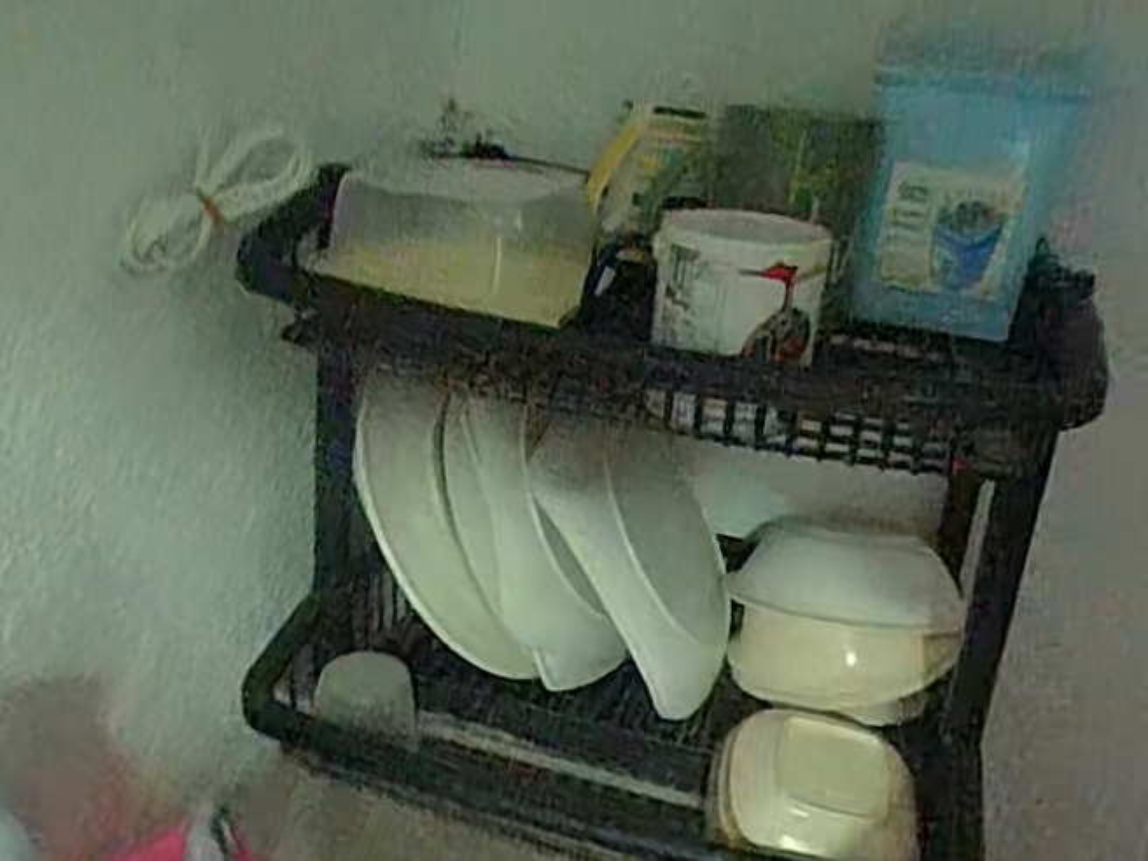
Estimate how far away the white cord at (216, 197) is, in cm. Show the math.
Opposite edges: (119, 264), (290, 136)
Actual span ≈ 11.2 cm
Span in the image = √((290 - 119)² + (264 - 136)²) = 214 px
Focal length ≈ 1050 px
Depth = focal length · actual span / span in the image = 1050 · 11.2 / 214 = 55.0 cm
